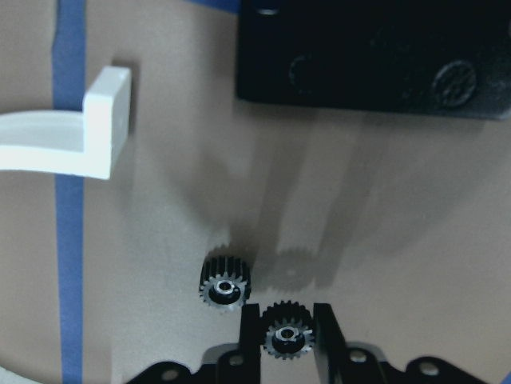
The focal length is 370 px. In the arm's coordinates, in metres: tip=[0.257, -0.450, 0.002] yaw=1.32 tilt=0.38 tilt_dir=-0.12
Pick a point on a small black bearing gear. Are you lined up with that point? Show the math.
Small black bearing gear: pixel (287, 333)
Going straight down, the gripper lands at: (286, 326)
Gap right in the image: about -0.001 m
Gap up in the image: about 0.006 m
Image right, in the arm's axes = (cos(yaw), sin(yaw)) = (cos(1.32), sin(1.32)) = (0.248, 0.969)
Image up, in the arm's axes = (-sin(yaw), cos(yaw)) = (-0.969, 0.248)
Move = gap right * image right + gap up * image up = -0.001 * (0.248, 0.969) + 0.006 * (-0.969, 0.248) = (-0.006, 0.001) m
Target = tip + move = (0.257, -0.450) + (-0.006, 0.001) = (0.251, -0.449) m
Length of the move = sqrt((-0.006)^2 + 0.001^2) = 0.006 m
Lined up (within 0.02 m)? 0.006 < 0.02, so yes
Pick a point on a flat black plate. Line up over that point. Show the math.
Flat black plate: pixel (375, 55)
Going straight down, the gripper lands at: (286, 326)
Gap right in the image: about 0.023 m
Gap up in the image: about 0.111 m
Image right, in the arm's axes = (cos(yaw), sin(yaw)) = (cos(1.32), sin(1.32)) = (0.248, 0.969)
Image up, in the arm's axes = (-sin(yaw), cos(yaw)) = (-0.969, 0.248)
Move = gap right * image right + gap up * image up = 0.023 * (0.248, 0.969) + 0.111 * (-0.969, 0.248) = (-0.102, 0.050) m
Target = tip + move = (0.257, -0.450) + (-0.102, 0.050) = (0.155, -0.400) m
Length of the move = sqrt((-0.102)^2 + 0.050^2) = 0.114 m
Lined up before moving (within 0.02 m)? 0.114 >= 0.02, so no
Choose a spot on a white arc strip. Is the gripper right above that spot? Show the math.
White arc strip: pixel (104, 120)
Going straight down, the gripper lands at: (286, 326)
Gap right in the image: about -0.050 m
Gap up in the image: about 0.100 m
Image right, in the arm's axes = (cos(yaw), sin(yaw)) = (cos(1.32), sin(1.32)) = (0.248, 0.969)
Image up, in the arm's axes = (-sin(yaw), cos(yaw)) = (-0.969, 0.248)
Move = gap right * image right + gap up * image up = -0.050 * (0.248, 0.969) + 0.100 * (-0.969, 0.248) = (-0.109, -0.024) m
Target = tip + move = (0.257, -0.450) + (-0.109, -0.024) = (0.148, -0.474) m
Length of the move = sqrt((-0.109)^2 + (-0.024)^2) = 0.112 m
Lined up (within 0.02 m)? 0.112 >= 0.02, so no
